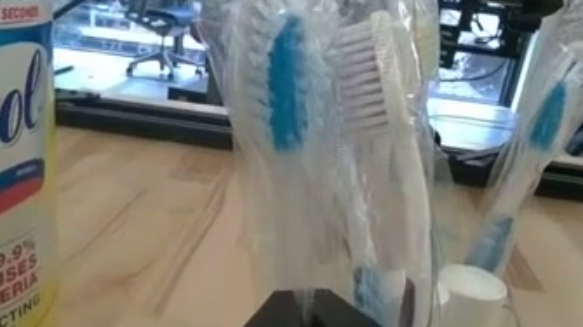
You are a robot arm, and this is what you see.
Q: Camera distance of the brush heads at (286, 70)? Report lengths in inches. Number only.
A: 4.5
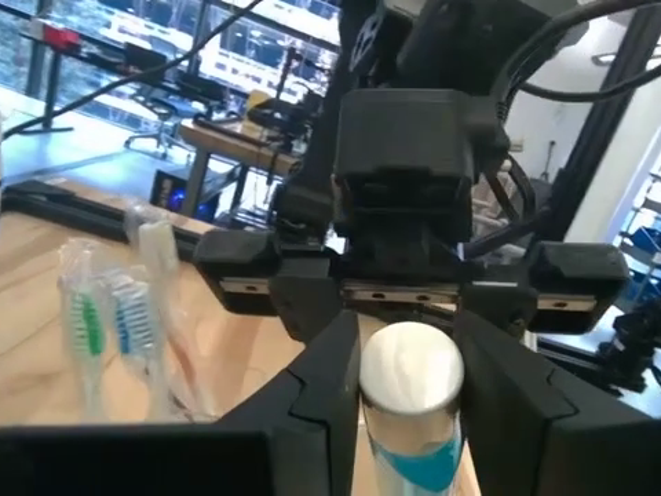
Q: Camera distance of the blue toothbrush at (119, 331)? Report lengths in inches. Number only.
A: 7.4
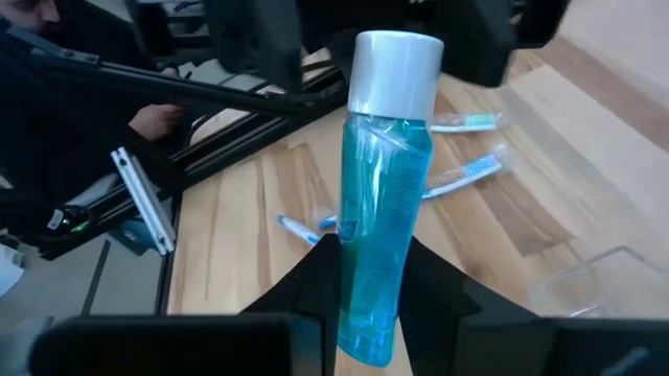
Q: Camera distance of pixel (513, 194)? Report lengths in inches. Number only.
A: 11.5
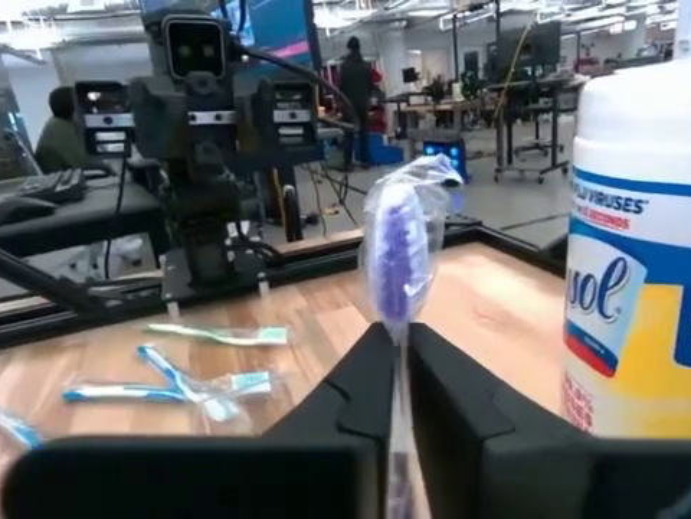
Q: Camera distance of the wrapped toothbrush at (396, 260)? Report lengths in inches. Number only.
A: 4.3
